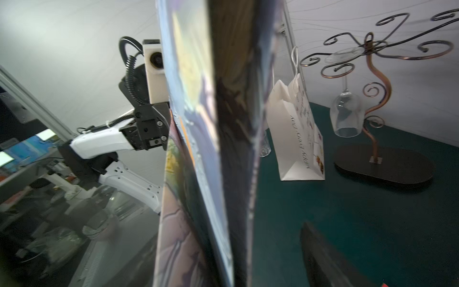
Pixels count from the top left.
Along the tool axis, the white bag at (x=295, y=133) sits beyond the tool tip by 37.8 cm.
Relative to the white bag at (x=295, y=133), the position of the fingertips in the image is lower.
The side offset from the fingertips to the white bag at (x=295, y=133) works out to 17.6 cm right.
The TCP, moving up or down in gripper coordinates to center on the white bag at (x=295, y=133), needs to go 10.9 cm down.
